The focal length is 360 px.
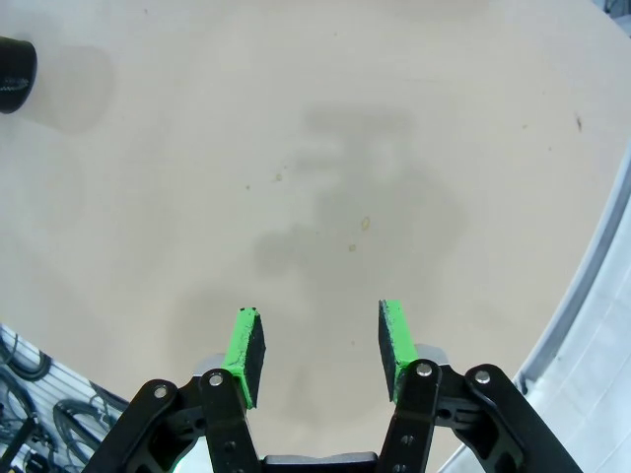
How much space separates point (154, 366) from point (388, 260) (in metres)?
0.256

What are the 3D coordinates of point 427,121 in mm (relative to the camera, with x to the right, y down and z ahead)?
(89, -97, 265)

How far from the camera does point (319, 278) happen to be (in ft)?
0.987

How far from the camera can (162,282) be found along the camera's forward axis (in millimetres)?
303

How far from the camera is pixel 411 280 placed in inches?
11.84

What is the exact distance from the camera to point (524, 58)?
24.7 cm

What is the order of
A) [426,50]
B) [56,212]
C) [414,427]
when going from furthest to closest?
[56,212]
[426,50]
[414,427]

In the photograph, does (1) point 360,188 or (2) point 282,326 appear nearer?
(1) point 360,188

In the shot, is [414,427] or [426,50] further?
[426,50]

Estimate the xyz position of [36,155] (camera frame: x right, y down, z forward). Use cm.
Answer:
(-27.8, -8.8, 27.0)

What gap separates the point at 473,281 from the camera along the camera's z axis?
0.987 feet

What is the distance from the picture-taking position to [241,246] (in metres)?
0.294

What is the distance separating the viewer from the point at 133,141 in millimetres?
269

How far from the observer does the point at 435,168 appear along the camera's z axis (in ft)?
0.903

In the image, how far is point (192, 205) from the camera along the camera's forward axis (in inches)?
11.19

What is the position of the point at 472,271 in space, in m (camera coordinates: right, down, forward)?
(0.140, 0.025, 0.298)

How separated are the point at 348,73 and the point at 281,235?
14.1cm

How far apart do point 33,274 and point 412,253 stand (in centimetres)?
39.3

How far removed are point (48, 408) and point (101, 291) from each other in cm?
48.5

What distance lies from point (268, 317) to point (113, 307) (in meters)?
0.158

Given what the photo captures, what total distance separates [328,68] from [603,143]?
0.279 m

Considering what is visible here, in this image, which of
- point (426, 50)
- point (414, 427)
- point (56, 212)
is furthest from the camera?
point (56, 212)

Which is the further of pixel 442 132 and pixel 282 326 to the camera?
pixel 282 326
